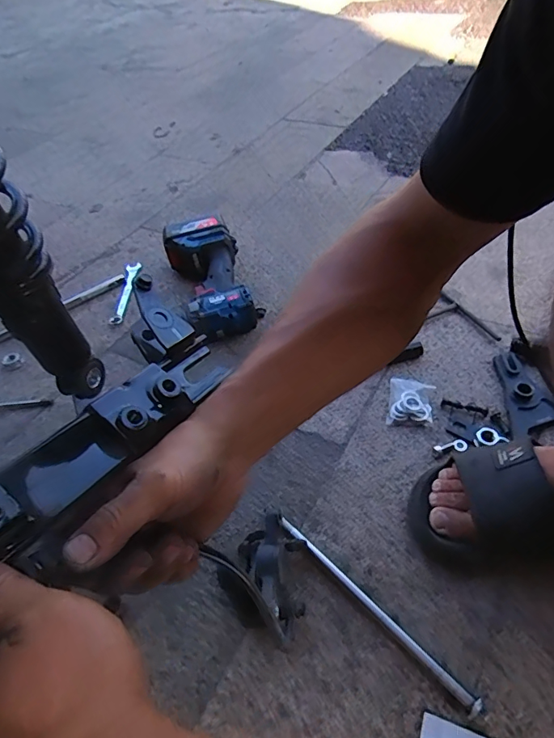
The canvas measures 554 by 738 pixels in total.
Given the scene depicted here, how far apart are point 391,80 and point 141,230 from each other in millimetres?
936

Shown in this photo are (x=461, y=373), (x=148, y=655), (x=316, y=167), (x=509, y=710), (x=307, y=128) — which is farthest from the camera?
(x=307, y=128)

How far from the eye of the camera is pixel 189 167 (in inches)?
44.62

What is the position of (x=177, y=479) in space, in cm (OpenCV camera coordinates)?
(-5.6, 6.2, 26.4)

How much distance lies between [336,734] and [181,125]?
4.578ft

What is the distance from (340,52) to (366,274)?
5.554 feet

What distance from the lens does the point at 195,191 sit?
1.051 meters

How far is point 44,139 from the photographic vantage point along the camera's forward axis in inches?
49.82

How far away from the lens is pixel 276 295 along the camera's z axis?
76.4 cm

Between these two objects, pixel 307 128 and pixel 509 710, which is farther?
pixel 307 128

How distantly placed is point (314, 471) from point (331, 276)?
0.943 feet

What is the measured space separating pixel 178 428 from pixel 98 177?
1017 mm

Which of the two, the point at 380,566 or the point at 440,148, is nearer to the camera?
the point at 440,148

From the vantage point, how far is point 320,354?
1.049 feet

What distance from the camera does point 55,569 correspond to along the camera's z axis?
237mm

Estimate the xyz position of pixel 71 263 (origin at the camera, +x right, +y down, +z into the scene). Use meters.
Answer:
(-0.381, -0.196, 0.878)

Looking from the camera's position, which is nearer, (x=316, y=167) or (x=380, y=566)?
(x=380, y=566)

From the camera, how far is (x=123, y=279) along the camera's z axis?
0.833 meters

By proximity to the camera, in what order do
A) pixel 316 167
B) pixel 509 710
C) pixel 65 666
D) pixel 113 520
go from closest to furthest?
1. pixel 65 666
2. pixel 113 520
3. pixel 509 710
4. pixel 316 167

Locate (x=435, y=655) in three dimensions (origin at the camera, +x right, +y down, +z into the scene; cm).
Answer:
(14.1, 25.4, 40.7)

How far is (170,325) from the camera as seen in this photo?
1.144 feet

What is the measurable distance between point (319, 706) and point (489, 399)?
0.392 metres

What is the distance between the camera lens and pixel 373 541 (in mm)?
486
